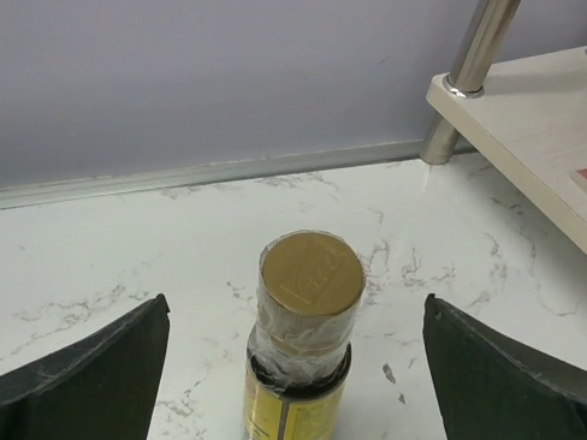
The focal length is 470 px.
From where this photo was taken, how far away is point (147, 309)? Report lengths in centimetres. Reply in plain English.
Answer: Point (147, 309) is at a depth of 13.3 centimeters.
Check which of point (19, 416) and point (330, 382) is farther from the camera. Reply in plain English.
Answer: Of point (19, 416) and point (330, 382), the more distant from the viewpoint is point (330, 382).
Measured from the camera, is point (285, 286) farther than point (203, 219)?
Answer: No.
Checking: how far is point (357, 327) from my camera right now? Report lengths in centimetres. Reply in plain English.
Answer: Point (357, 327) appears at a camera distance of 28.5 centimeters.
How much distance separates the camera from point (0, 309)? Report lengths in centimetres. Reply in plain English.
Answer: The depth at point (0, 309) is 28.0 centimeters.
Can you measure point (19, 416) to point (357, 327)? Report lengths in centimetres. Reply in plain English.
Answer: The segment joining point (19, 416) and point (357, 327) has a length of 23.4 centimeters.
